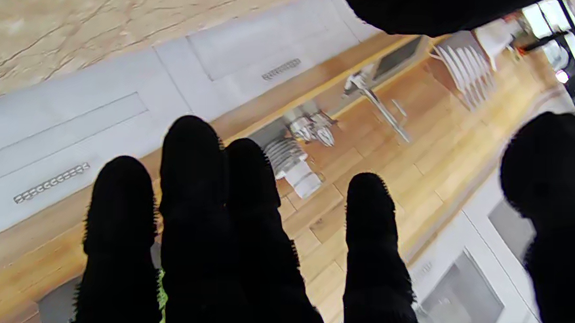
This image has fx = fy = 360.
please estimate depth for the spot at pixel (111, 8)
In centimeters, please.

32.2 cm.

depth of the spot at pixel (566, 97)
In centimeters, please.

90.6 cm.

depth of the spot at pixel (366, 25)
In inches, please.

27.0 in.

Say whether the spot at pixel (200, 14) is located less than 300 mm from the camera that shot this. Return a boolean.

False

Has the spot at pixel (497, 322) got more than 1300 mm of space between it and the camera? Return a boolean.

False

